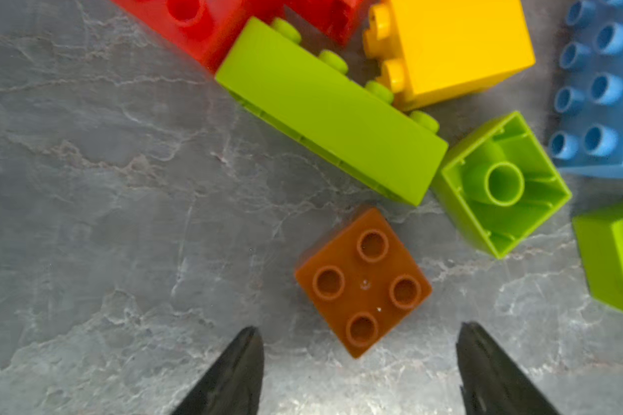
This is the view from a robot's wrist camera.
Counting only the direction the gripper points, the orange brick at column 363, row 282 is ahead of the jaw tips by 0.01 meters.
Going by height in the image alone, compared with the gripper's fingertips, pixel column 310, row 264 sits higher.
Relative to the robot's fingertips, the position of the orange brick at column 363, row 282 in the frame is higher.
